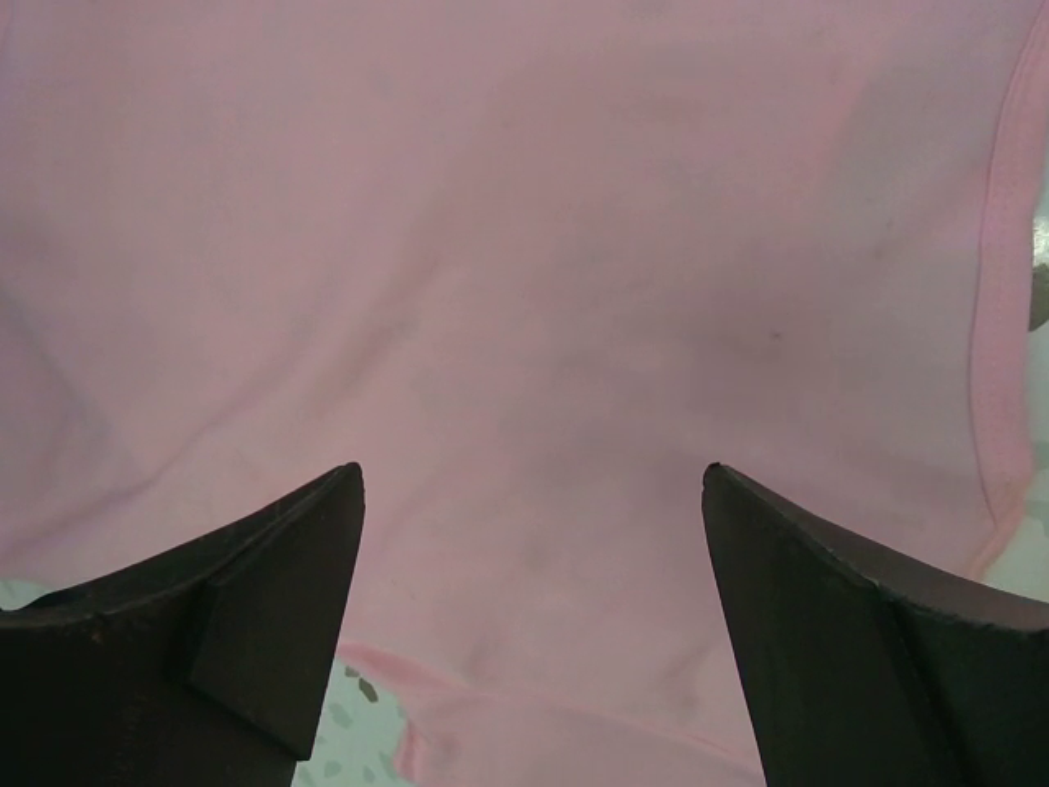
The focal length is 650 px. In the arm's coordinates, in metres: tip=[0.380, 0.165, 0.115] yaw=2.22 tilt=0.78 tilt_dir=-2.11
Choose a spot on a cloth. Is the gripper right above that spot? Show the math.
Cloth: pixel (544, 258)
Going straight down, the gripper lands at: (627, 410)
Gap right in the image ≈ -0.031 m
Gap up in the image ≈ 0.056 m
Image right, in the arm's axes = (cos(yaw), sin(yaw)) = (cos(2.22), sin(2.22)) = (-0.605, 0.797)
Image up, in the arm's axes = (-sin(yaw), cos(yaw)) = (-0.797, -0.605)
Move = gap right · image right + gap up · image up = -0.031 · (-0.605, 0.797) + 0.056 · (-0.797, -0.605) = (-0.026, -0.059) m
Target = tip + move = (0.380, 0.165) + (-0.026, -0.059) = (0.354, 0.106) m
Length of the move = √((-0.026)² + (-0.059)²) = 0.064 m
Lined up (within 0.02 m)? 0.064 ≥ 0.02, so no
